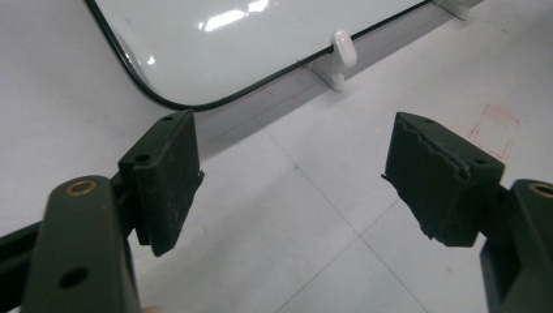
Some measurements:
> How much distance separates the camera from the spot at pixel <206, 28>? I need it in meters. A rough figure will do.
0.14
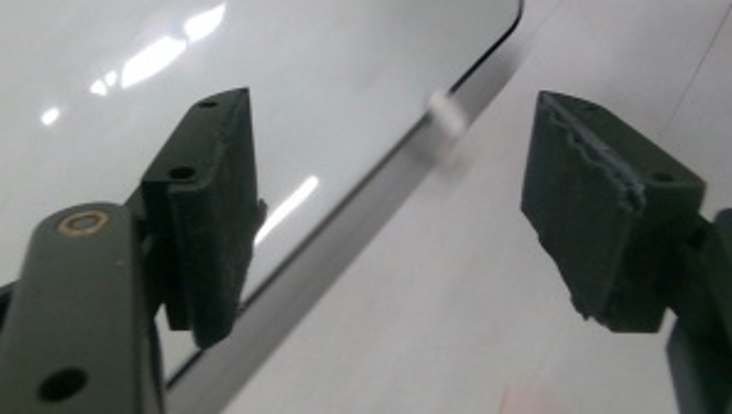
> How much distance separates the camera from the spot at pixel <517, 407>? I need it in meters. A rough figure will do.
0.20
